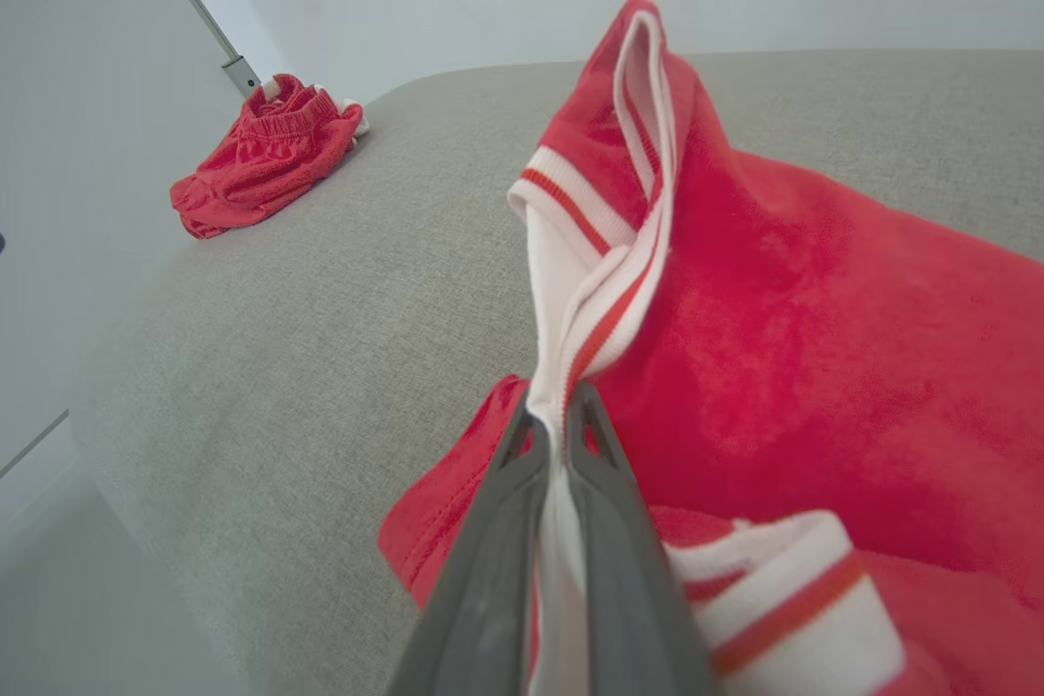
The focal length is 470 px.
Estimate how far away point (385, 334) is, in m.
0.231
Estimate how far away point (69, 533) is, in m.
0.802
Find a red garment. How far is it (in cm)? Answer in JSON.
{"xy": [285, 143], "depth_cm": 35.6}
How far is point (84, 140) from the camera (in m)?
0.719
